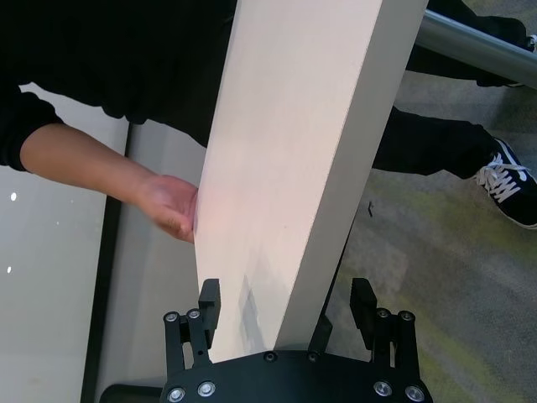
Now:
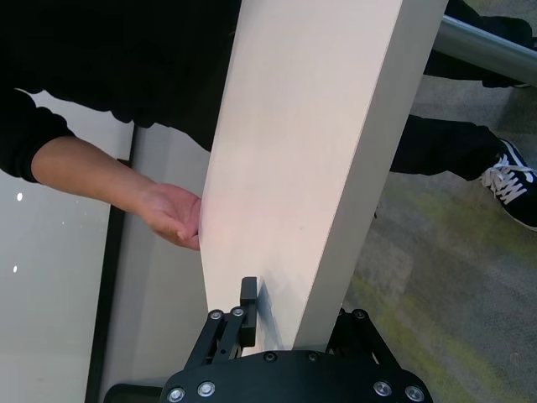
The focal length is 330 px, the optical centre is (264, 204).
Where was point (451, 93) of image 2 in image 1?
[446, 92]
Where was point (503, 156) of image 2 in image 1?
[497, 155]
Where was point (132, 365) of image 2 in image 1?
[127, 365]
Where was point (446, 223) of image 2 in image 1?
[441, 222]
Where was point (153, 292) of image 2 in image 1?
[148, 292]
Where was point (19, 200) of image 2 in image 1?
[13, 199]
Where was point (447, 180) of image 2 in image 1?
[442, 179]
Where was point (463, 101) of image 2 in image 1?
[457, 100]
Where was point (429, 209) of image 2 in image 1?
[424, 208]
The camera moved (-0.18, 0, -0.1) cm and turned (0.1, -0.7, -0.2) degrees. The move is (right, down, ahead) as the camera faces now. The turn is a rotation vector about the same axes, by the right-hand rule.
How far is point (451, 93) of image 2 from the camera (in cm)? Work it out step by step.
Match in image 1: (446, 92)
Lens distortion: small
Corrected for the turn = (446, 92) rotated by (-0.1, 0.7, 0.2) degrees = (452, 93)
Disparity in x = 452 − 451 = 1 px, too small to triangulate
Depth by eye ≈ 109.6 cm
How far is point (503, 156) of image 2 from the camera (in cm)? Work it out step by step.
Match in image 1: (497, 155)
Lens distortion: small
Corrected for the turn = (497, 155) rotated by (-0.1, 0.7, 0.2) degrees = (503, 156)
Disparity in x = 503 − 503 = 0 px, too small to triangulate
Depth by eye ≈ 79.7 cm
